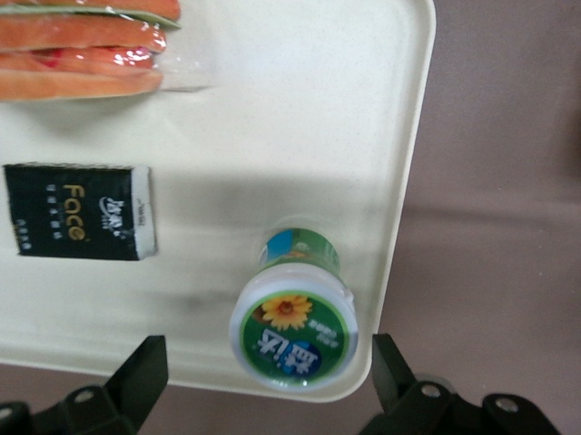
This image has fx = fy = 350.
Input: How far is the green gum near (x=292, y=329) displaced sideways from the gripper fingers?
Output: Right by 0.009m.
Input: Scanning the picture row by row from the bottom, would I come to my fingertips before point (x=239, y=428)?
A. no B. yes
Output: A
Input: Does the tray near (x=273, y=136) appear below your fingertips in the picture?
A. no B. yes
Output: A
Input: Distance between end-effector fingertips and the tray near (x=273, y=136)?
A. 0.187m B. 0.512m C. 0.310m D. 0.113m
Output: D
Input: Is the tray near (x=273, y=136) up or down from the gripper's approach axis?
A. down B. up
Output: B
